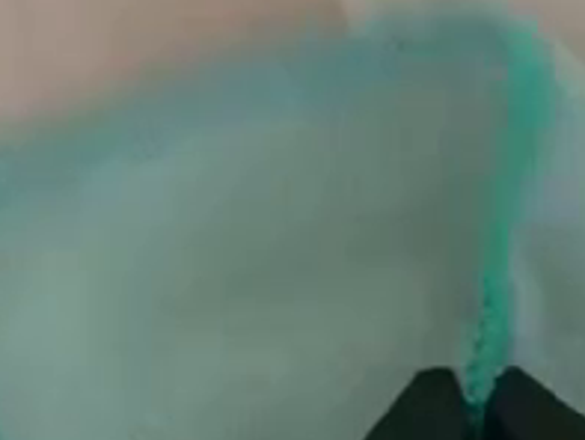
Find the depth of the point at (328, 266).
Roughly 5.7 inches from the viewpoint.
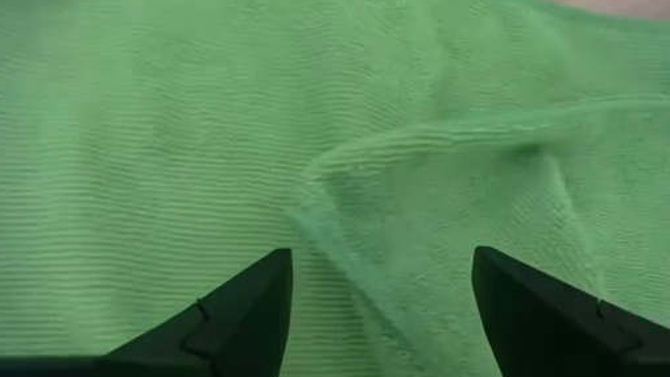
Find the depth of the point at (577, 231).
Roughly 6.2 inches from the viewpoint.
